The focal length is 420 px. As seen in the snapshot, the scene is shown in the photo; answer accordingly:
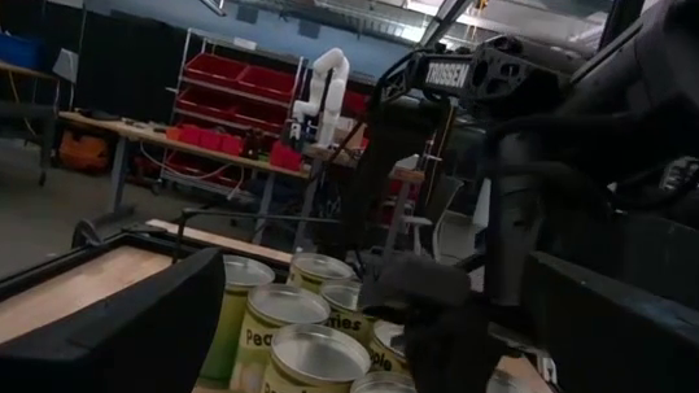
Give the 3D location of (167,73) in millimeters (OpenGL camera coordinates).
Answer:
(-1919, 1302, -4413)

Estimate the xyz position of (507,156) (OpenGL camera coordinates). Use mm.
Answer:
(89, 23, -236)

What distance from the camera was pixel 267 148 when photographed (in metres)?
3.532

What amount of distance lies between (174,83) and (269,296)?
4.624 m

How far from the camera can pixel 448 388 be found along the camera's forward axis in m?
0.178

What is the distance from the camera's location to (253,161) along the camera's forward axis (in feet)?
10.587

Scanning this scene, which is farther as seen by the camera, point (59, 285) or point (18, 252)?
point (18, 252)

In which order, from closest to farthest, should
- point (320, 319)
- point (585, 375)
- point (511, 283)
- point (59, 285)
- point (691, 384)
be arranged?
point (691, 384) → point (585, 375) → point (511, 283) → point (320, 319) → point (59, 285)

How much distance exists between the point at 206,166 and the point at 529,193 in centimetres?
375.8

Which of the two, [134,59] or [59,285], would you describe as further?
[134,59]

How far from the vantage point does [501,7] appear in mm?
4136

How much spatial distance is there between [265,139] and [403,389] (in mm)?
3410

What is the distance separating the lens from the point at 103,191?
4064 mm

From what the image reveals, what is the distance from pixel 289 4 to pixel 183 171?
8.323 feet

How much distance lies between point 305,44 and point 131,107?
205.7 cm

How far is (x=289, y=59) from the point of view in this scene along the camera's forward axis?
4.373m

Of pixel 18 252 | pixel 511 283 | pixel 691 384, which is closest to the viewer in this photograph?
pixel 691 384

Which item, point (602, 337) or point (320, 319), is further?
point (320, 319)

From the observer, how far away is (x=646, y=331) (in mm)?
71

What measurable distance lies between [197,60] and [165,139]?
56.48 inches

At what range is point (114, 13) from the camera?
473.4cm

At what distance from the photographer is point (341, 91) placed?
277.6 cm

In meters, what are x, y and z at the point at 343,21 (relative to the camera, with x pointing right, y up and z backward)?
(-0.077, 2.076, -4.991)
